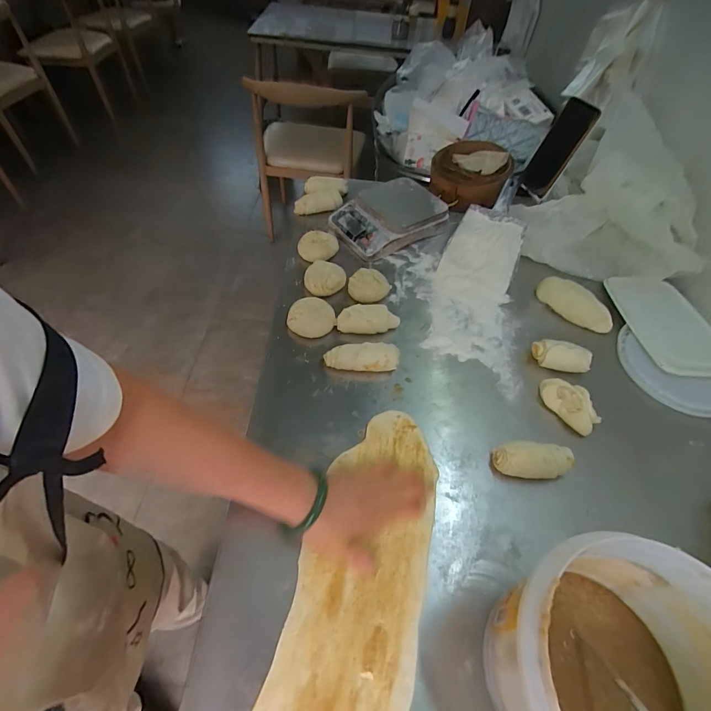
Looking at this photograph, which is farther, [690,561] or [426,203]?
[426,203]

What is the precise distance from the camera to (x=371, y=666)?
369 millimetres

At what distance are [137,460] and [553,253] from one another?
77.7 cm

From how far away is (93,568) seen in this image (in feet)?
1.211

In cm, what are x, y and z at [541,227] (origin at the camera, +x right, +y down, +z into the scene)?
(36.5, -25.1, 74.7)

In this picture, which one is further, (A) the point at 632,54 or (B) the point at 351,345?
(A) the point at 632,54

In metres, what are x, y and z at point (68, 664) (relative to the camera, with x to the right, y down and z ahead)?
(-0.244, 0.263, 0.324)

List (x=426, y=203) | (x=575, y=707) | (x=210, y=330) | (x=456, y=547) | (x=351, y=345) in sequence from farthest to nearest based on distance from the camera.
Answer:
(x=210, y=330) > (x=426, y=203) > (x=351, y=345) > (x=456, y=547) > (x=575, y=707)

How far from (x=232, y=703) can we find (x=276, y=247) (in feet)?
5.961

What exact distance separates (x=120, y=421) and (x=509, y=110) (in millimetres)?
1200

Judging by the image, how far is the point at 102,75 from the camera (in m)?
2.083

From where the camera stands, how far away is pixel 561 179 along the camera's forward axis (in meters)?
0.882

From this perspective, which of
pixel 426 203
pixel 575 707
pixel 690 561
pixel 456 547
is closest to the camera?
pixel 690 561

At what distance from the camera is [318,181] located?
2.730 ft

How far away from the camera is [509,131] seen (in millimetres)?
1021

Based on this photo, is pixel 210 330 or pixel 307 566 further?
pixel 210 330

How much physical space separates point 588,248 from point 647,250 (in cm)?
9.7

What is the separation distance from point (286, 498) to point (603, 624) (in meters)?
0.334

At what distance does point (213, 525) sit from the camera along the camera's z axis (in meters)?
1.126

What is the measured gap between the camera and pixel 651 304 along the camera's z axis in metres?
0.699

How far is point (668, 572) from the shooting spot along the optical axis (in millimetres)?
326

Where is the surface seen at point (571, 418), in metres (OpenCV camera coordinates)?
(0.305, 0.089, 0.539)

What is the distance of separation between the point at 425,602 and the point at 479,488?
0.147 metres
